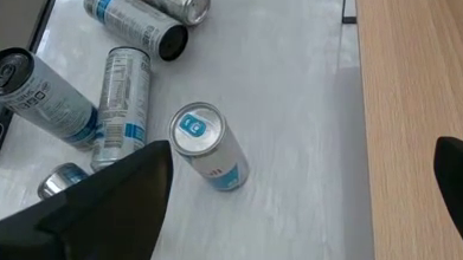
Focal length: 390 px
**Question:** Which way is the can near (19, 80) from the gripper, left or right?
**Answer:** Left

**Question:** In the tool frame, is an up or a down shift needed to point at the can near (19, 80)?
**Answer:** Down

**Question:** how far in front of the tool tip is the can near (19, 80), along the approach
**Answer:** 245 mm

